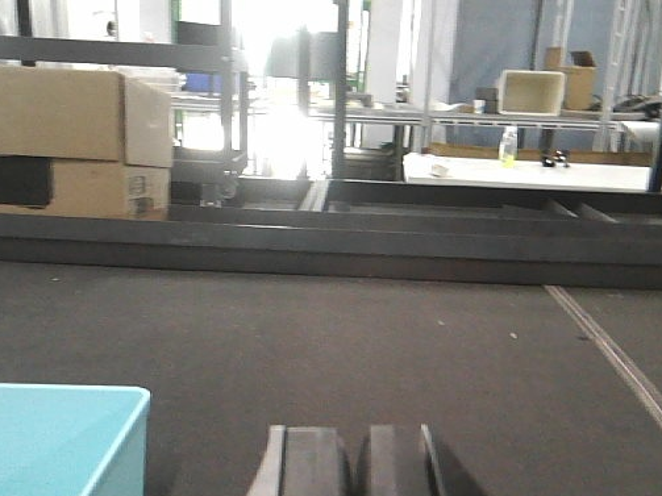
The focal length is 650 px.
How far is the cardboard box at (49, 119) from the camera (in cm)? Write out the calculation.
Actual size: about 13.1 cm
Endpoints: (47, 156), (53, 68)
Apparent size = sqrt((53 - 47)^2 + (156 - 68)^2) = 88 px
Distance from the camera = focal length * actual size / apparent size = 650 * 13.1 / 88 = 96.8 cm
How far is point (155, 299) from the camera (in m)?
0.909
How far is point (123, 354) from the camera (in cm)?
74.5
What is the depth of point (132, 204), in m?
1.078
